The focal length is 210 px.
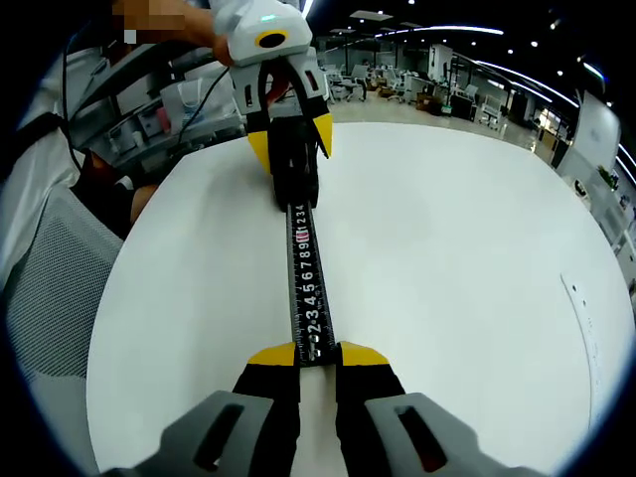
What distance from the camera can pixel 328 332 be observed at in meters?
0.121

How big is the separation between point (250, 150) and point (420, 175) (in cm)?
28.8

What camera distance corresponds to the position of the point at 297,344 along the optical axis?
114 mm

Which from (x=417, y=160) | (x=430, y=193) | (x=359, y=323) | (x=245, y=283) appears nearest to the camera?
(x=359, y=323)

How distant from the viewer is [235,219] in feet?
0.706

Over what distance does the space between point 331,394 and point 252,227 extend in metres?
0.166

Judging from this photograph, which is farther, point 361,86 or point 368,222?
point 361,86

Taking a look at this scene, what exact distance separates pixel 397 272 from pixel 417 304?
3.2 centimetres

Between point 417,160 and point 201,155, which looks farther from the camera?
point 201,155

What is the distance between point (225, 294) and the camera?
15.6cm

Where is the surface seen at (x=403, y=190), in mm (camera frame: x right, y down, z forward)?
(98, -65, 234)

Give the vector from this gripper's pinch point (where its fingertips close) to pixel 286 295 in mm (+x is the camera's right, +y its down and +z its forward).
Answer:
(-31, -23, 29)

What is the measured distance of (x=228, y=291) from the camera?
158 mm

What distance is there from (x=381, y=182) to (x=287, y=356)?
0.222m

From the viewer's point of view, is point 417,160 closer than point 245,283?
No

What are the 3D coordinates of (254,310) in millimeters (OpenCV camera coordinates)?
(-50, 49, 146)

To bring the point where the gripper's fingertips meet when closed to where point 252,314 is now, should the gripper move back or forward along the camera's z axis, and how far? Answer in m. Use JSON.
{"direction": "forward", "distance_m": 0.019}

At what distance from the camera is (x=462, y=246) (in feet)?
0.572

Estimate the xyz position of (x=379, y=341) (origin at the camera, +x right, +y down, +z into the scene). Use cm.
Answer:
(3.8, 6.5, 12.7)

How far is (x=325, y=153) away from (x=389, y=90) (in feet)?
17.068

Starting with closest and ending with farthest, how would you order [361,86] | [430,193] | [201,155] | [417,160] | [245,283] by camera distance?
[245,283] < [430,193] < [417,160] < [201,155] < [361,86]

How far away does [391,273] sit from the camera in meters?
0.162

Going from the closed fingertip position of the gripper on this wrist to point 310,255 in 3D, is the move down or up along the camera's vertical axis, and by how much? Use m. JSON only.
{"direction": "up", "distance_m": 0.053}

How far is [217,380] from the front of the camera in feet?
0.362

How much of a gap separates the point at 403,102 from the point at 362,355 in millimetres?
5225

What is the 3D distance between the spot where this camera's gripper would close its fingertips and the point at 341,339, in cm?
1.0

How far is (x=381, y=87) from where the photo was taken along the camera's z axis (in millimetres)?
3846
